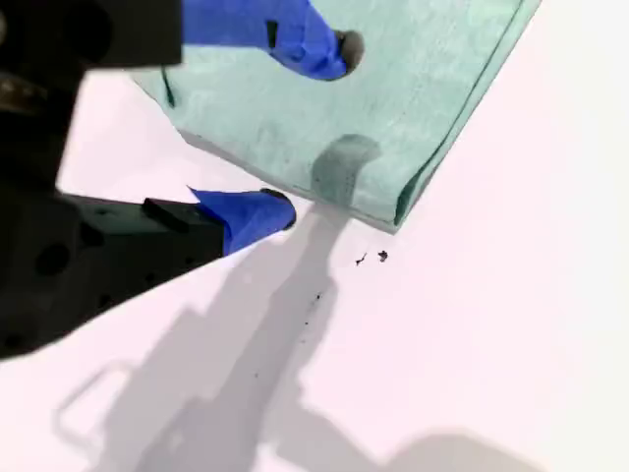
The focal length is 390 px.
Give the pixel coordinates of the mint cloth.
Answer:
(432, 109)

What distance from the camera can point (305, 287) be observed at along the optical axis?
187mm
